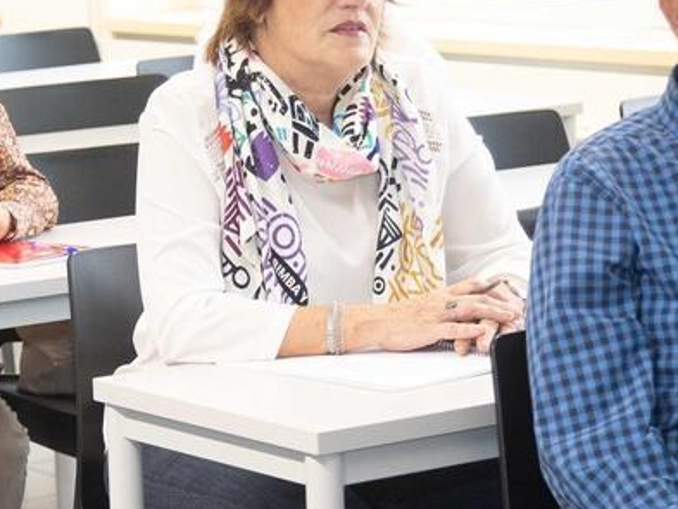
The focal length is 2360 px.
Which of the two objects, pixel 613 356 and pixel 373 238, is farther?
pixel 373 238

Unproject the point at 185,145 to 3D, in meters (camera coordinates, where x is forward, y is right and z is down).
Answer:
(3.18, -0.21, -0.15)

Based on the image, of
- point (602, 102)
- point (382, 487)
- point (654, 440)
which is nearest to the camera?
point (654, 440)

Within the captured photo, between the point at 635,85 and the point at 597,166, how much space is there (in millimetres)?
3153

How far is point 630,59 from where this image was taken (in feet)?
18.7

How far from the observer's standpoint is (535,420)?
8.19 ft

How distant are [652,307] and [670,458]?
0.16 meters

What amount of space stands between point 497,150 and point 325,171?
1.18 m

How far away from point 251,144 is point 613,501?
93 centimetres

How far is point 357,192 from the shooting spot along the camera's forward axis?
3.27 m

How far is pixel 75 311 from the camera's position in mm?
3195

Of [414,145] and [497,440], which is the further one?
[414,145]

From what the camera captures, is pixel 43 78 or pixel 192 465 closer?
pixel 192 465

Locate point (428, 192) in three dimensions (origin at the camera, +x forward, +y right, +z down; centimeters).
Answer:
(328, 12, -9)

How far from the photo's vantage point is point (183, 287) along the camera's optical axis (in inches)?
122

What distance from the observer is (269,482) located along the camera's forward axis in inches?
115

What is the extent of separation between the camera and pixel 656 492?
244 cm

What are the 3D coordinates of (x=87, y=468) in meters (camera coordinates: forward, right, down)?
(3.18, -0.34, 0.29)

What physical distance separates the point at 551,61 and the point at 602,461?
3576 millimetres

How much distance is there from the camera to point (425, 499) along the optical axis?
9.71ft

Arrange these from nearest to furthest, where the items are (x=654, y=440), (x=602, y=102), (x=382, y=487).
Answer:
(x=654, y=440) → (x=382, y=487) → (x=602, y=102)

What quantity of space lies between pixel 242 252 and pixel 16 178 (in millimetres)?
977

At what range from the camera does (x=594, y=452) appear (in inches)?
96.4
